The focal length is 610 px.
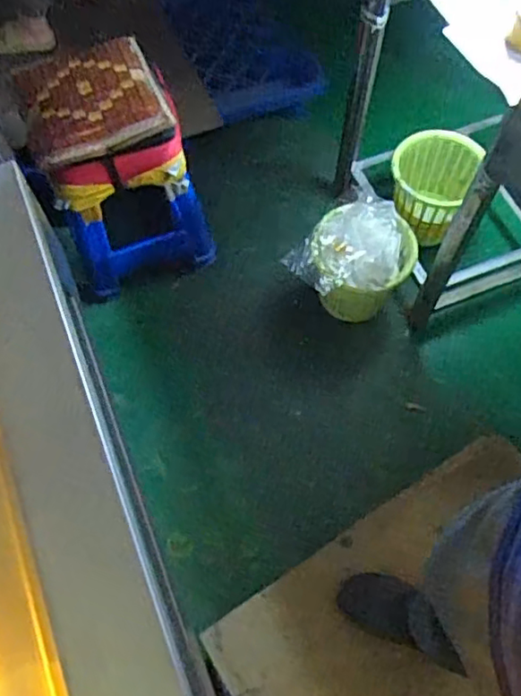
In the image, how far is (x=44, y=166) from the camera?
4.205 ft

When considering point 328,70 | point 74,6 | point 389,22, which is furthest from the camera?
point 74,6

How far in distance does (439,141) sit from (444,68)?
0.179 meters

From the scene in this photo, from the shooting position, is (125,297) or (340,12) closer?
(340,12)

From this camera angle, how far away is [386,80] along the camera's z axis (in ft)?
5.007

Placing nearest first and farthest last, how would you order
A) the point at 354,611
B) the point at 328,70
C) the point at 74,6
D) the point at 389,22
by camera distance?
the point at 354,611 < the point at 389,22 < the point at 328,70 < the point at 74,6

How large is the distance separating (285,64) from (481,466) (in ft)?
4.113

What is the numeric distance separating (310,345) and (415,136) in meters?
0.622

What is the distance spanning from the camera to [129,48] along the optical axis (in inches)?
54.32

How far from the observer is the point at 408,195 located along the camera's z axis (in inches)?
62.82

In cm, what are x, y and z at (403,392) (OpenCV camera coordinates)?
(38.7, 12.1, 164.2)

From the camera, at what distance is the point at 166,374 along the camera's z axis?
161.5cm

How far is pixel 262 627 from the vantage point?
1200mm

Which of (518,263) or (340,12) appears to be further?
(518,263)

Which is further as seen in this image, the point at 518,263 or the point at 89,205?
the point at 518,263

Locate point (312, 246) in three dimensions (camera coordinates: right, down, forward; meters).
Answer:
(0.127, -0.246, 1.477)

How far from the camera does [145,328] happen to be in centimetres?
162.2

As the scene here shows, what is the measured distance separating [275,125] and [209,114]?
0.222m

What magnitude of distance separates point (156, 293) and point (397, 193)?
27.40 inches

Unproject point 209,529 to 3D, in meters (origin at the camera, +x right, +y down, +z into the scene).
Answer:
(-0.117, 0.421, 1.398)

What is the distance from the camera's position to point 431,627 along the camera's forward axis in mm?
1211

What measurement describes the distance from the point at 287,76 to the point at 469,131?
544 millimetres

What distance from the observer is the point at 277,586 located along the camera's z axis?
1.241 m
